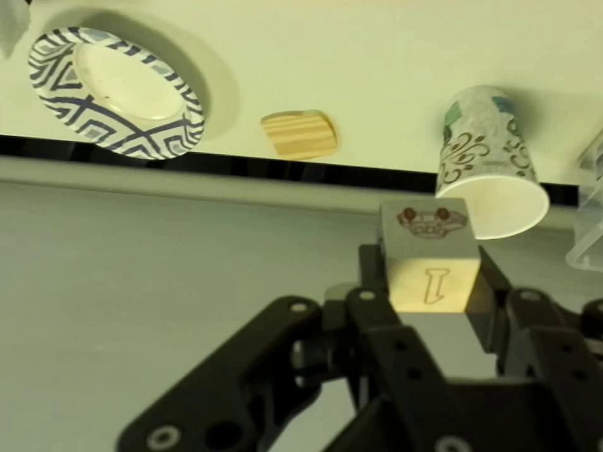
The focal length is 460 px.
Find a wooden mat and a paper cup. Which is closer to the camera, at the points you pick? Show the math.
Wooden mat: pixel (300, 135), depth ≈ 47.0 cm
Paper cup: pixel (484, 142), depth ≈ 35.5 cm
Compare the depths: 35.5 < 47.0
Answer: paper cup
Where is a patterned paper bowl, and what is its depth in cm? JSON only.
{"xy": [125, 87], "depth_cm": 44.5}
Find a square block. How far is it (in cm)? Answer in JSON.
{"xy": [431, 254], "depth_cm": 14.4}
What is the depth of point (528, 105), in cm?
41.0
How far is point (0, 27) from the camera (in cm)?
30.6
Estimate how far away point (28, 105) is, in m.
0.49
